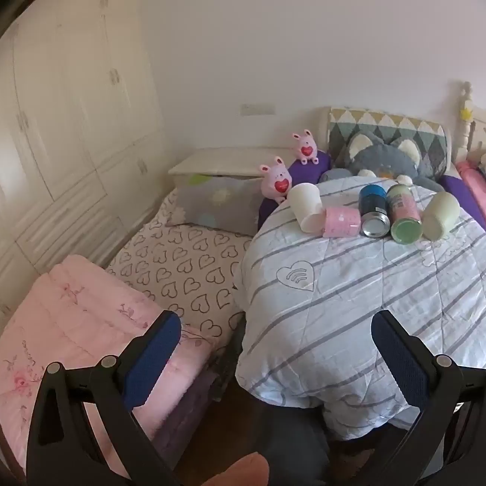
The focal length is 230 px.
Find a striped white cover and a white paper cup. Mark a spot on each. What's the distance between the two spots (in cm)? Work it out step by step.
Striped white cover: pixel (309, 294), depth ≈ 34.8 cm
White paper cup: pixel (303, 196), depth ≈ 44.5 cm
Offset in the image plane ≈ 17.2 cm
Depth offset = 44.5 - 34.8 = 9.7 cm
Straight-line distance = √(offset in the image plane² + depth offset²) = √(17.2² + 9.7²) = 19.7 cm
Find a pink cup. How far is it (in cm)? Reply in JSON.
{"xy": [343, 221], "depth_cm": 40.0}
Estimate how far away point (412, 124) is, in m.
0.92
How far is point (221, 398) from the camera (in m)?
0.83
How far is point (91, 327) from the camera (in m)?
0.51
